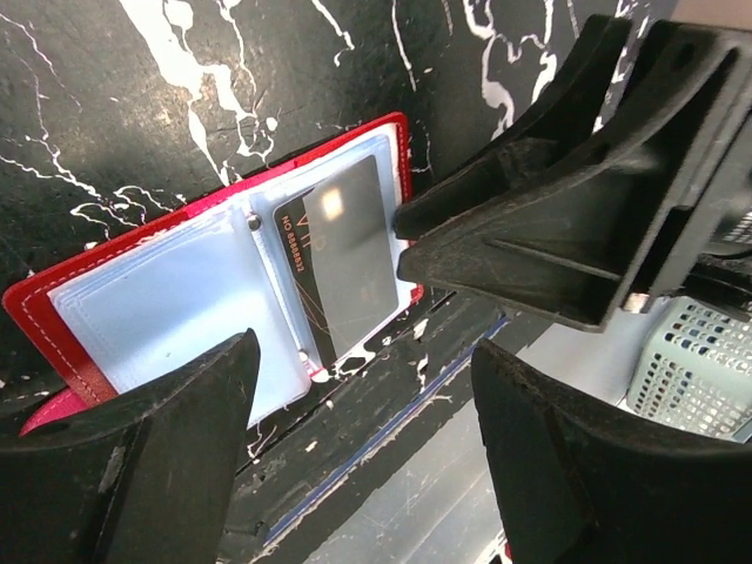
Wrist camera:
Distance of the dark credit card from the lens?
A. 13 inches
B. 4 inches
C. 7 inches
C
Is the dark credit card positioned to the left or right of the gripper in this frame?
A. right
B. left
B
